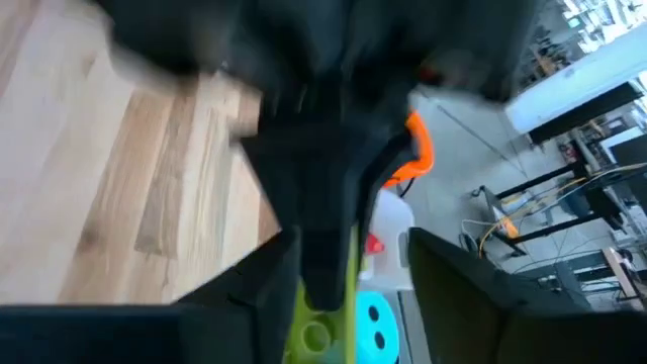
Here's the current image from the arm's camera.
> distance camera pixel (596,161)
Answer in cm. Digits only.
281
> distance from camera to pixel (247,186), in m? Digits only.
0.43
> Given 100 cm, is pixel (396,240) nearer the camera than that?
Yes.
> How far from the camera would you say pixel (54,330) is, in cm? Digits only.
4
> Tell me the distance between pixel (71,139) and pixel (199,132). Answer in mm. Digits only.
135
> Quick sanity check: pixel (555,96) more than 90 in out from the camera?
Yes.
